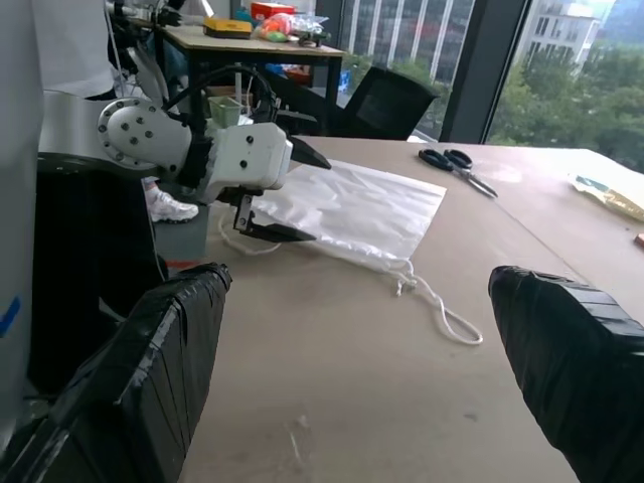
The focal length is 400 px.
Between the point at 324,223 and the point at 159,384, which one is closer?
the point at 159,384

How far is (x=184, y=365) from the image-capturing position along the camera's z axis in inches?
2.84

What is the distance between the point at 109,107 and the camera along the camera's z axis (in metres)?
0.312

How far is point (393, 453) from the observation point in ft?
0.755

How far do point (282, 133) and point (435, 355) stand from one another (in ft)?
0.684

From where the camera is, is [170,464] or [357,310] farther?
[357,310]

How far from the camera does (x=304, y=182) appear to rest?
531mm

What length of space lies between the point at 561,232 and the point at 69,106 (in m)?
0.540

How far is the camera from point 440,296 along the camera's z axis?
14.18 inches

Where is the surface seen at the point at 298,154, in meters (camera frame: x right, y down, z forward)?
(-0.020, -0.082, 0.374)

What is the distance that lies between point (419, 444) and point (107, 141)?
0.316m

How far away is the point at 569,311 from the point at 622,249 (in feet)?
1.659

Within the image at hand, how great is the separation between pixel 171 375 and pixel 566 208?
0.618 metres

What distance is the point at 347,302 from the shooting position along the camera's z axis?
0.343m

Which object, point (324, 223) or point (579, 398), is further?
point (324, 223)

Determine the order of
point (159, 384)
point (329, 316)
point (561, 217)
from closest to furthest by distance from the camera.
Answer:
point (159, 384) → point (329, 316) → point (561, 217)

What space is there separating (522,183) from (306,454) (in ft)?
1.842

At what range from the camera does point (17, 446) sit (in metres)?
0.051

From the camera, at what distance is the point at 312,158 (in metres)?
0.383

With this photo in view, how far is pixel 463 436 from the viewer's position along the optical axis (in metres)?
0.242

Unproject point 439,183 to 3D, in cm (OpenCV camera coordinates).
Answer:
(17.7, -8.6, 59.0)

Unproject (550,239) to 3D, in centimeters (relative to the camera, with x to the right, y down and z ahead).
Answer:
(27.7, -0.2, 47.4)

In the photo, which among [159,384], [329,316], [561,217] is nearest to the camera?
[159,384]
